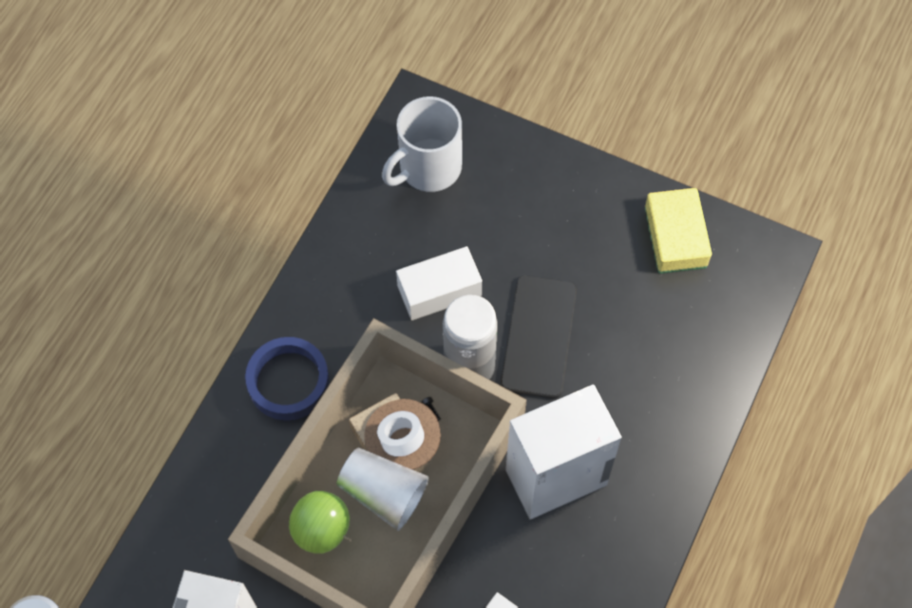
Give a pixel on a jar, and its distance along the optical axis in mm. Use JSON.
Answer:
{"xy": [470, 334], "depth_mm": 1573}

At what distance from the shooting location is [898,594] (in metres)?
1.891

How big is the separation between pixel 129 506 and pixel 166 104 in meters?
0.818

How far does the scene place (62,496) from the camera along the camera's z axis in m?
2.503

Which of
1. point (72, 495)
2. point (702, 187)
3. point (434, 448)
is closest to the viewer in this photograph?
point (434, 448)

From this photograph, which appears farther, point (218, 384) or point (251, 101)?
point (251, 101)

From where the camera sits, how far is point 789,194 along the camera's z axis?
9.009 feet

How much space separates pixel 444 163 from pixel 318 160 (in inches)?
41.74

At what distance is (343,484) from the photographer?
158.5cm

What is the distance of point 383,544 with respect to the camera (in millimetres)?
1619

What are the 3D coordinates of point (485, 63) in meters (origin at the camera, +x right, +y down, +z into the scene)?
(0.060, -0.480, 2.874)

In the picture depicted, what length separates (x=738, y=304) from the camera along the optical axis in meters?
1.744

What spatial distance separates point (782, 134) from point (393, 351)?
1385 millimetres

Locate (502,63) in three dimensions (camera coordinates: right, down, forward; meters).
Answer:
(0.092, -0.480, 2.874)

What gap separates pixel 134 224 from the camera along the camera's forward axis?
272.5 centimetres

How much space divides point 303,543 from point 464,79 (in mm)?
1479

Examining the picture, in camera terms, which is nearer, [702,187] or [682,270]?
[682,270]

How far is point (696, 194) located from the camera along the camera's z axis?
1.766 metres
